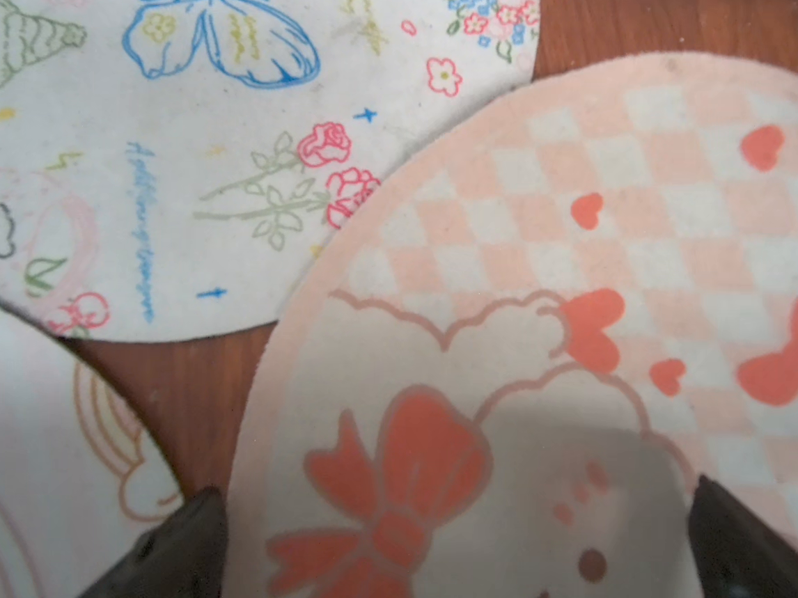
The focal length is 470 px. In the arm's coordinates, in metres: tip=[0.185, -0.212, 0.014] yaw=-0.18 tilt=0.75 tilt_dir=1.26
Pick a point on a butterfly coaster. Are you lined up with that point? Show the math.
Butterfly coaster: at (167, 58)
Going straight down, the gripper lands at: (461, 491)
Gap right in the image: about -0.074 m
Gap up in the image: about 0.094 m
Image right, in the arm's axes = (cos(yaw), sin(yaw)) = (cos(-0.18), sin(-0.18)) = (0.984, -0.179)
Image up, in the arm's axes = (-sin(yaw), cos(yaw)) = (0.179, 0.984)
Move = gap right * image right + gap up * image up = -0.074 * (0.984, -0.179) + 0.094 * (0.179, 0.984) = (-0.056, 0.106) m
New position = tip + move = (0.185, -0.212) + (-0.056, 0.106) = (0.129, -0.106) m
Length of the move = sqrt((-0.056)^2 + 0.106^2) = 0.120 m
Lined up (within 0.02 m)? 0.120 >= 0.02, so no
